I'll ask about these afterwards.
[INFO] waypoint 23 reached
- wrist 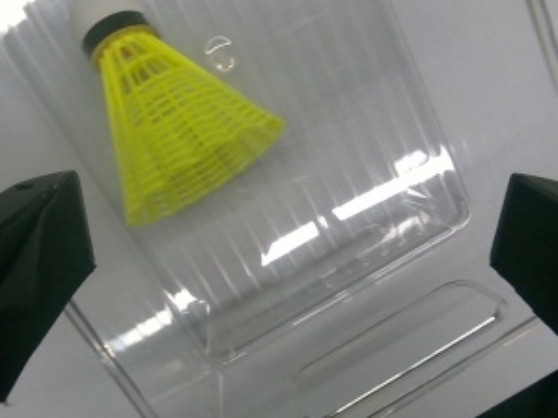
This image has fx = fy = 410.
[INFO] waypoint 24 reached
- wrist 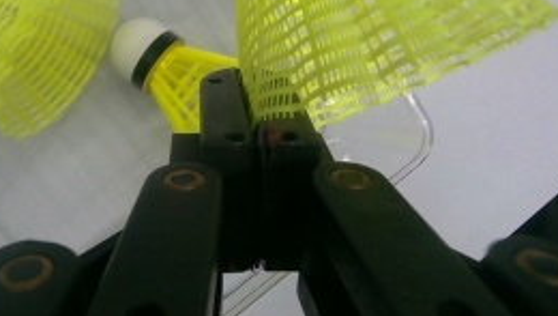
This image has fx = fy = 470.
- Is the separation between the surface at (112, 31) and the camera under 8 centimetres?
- Nope
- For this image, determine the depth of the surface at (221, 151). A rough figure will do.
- 9 centimetres
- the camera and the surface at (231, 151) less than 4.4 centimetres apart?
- Nope
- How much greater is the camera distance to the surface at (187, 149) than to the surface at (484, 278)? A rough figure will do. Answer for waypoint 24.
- 3 centimetres
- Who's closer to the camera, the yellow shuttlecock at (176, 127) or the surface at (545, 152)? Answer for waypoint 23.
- The yellow shuttlecock at (176, 127)
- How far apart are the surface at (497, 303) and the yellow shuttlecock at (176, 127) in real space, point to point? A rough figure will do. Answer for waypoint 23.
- 20 centimetres
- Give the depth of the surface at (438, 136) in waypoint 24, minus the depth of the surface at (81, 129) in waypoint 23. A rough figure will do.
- 9 centimetres
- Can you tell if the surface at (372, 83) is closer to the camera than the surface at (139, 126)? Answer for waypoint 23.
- Nope
